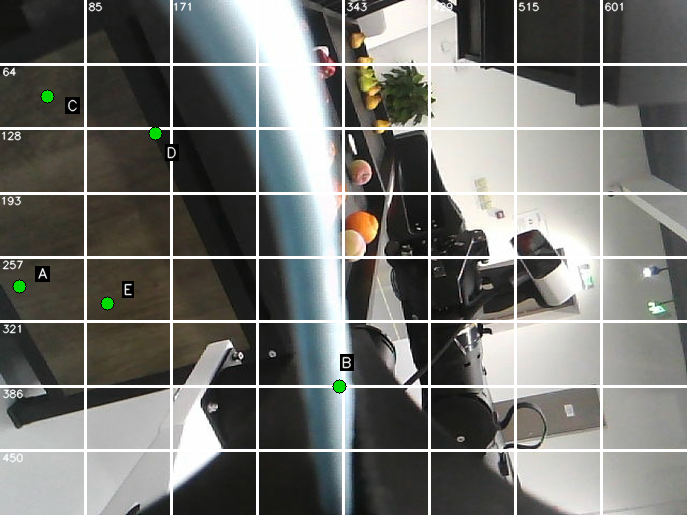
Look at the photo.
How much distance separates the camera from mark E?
about 98.9cm
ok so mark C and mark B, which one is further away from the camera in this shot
mark C
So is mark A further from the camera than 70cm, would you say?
yes
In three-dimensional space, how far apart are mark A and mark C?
about 36.7cm
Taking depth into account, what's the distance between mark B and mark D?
about 87.7cm
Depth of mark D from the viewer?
about 87.9cm
